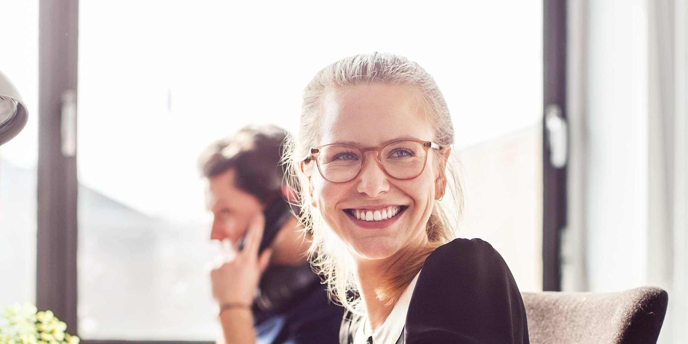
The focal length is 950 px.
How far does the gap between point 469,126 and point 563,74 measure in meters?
0.36

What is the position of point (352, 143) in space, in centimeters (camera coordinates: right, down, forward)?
(1, -4, 123)

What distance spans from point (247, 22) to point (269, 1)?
87 millimetres

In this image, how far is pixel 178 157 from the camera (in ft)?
8.57

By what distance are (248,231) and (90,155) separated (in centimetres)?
73

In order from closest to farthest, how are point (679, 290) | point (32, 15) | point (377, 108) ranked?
point (377, 108) < point (679, 290) < point (32, 15)

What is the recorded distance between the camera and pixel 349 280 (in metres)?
1.38

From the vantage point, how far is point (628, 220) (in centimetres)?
249

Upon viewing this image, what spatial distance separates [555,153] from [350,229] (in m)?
1.63

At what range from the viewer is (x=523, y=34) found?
2.80 meters

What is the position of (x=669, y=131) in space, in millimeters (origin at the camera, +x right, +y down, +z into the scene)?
(807, -101, 2336)

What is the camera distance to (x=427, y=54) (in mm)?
2737

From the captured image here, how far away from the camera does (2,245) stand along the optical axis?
100 inches

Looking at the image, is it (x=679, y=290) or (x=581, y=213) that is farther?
(x=581, y=213)

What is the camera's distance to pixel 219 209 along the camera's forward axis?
212 centimetres

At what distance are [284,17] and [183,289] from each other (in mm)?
807

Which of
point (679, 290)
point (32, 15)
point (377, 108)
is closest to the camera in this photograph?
point (377, 108)

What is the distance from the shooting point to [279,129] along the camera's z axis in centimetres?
210

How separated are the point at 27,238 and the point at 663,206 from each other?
1.66m

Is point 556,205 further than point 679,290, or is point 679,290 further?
point 556,205

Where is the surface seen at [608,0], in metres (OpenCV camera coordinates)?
(0.73, -0.47, 2.65)

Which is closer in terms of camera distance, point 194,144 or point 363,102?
point 363,102

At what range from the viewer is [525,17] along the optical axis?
2.81 m
